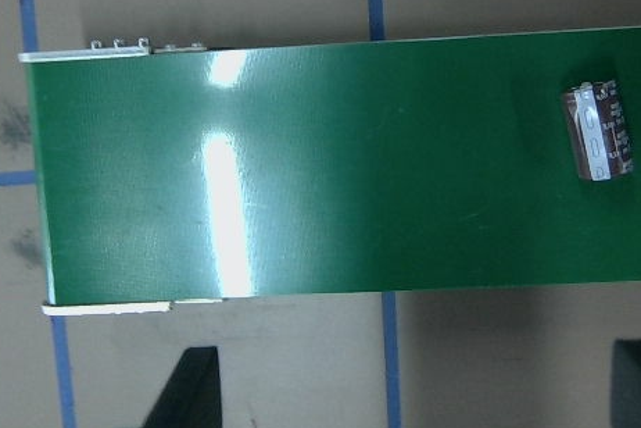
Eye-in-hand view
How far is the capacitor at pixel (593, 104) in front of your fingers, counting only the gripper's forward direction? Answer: 205 millimetres
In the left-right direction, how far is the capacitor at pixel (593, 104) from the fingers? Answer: right: 118 millimetres
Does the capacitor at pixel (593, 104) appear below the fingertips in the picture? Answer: no
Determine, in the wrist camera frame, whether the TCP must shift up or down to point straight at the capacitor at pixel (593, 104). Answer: up
